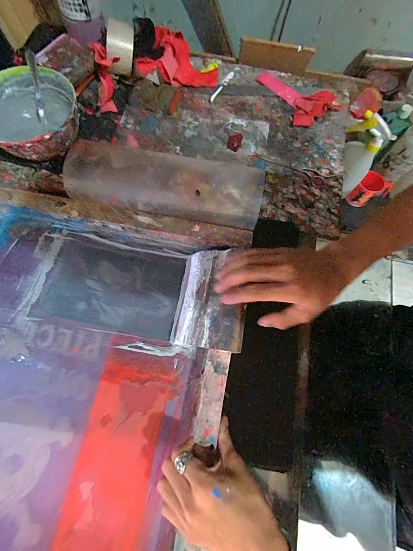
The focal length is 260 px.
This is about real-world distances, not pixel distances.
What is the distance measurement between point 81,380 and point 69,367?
0.027m

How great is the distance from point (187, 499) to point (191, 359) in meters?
0.154

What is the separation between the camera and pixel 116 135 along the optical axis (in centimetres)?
51.1

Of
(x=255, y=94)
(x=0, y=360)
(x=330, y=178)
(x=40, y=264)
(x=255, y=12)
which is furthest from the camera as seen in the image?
(x=255, y=12)

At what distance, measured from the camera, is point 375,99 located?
71.2 centimetres

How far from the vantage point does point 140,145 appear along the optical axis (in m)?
0.509

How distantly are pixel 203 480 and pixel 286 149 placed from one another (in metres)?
0.544

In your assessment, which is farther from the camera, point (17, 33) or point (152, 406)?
point (17, 33)

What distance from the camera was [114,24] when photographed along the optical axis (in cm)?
46.5

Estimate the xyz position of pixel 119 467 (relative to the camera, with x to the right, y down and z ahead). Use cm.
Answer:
(-11.3, 24.5, 34.4)

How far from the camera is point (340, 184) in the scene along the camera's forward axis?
1.611 feet

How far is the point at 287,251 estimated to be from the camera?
323 mm

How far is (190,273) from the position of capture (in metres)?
0.415

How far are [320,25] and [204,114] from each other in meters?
0.553

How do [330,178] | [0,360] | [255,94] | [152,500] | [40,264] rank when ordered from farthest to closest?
[255,94]
[330,178]
[40,264]
[0,360]
[152,500]

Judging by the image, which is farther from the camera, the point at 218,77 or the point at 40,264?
the point at 218,77

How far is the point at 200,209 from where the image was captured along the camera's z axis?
0.402 meters

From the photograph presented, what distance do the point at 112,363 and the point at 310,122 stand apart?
0.591 meters

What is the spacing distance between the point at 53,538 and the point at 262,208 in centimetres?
54.8

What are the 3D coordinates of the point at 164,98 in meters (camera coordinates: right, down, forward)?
(-0.089, -0.375, 0.526)

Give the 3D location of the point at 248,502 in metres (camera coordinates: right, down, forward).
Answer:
(0.042, 0.229, 0.277)

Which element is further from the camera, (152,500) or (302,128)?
(302,128)

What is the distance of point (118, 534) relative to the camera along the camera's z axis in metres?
0.322
